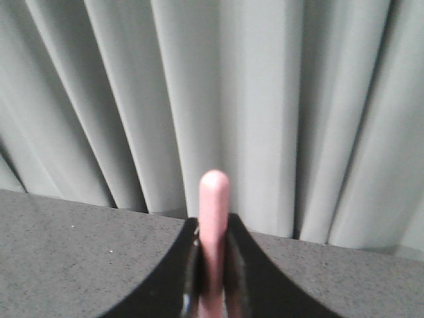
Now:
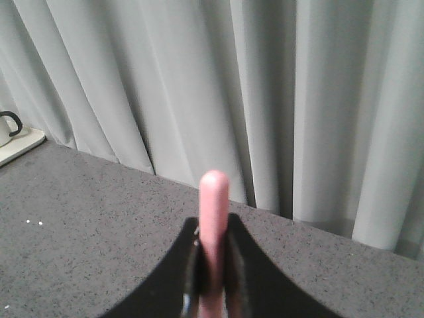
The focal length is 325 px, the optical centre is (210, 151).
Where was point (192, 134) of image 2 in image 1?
[47, 154]
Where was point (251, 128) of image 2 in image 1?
[93, 145]
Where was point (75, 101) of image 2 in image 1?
out of view
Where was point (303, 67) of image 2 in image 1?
[117, 97]
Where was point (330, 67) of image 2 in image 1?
[137, 96]
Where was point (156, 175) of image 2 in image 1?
[27, 191]
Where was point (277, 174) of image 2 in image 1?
[126, 177]
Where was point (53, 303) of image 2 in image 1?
out of view
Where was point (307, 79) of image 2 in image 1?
[122, 106]
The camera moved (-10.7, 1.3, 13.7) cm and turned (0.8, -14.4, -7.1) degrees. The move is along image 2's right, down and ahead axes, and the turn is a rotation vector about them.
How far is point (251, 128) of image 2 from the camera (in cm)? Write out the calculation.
In image 1: (93, 145)
Lens distortion: small
Corrected for the turn = (93, 145) rotated by (-0.8, 14.4, 7.1) degrees = (180, 141)
Parallax in x = 180 - 251 = -71 px
Pixels from centre = 180 - 210 = -30 px
Depth = (focal length × move right - pixels from centre × move ahead) / parallax = (325 × (-10.7) - (-30) × 13.7) / (-71) = (-3477.5 - (-411)) / (-71) = -3066.5 / (-71) = 43.2 cm
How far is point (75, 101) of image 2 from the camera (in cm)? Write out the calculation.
In image 1: out of view, so can't triangulate
Depth ≈ 61.4 cm
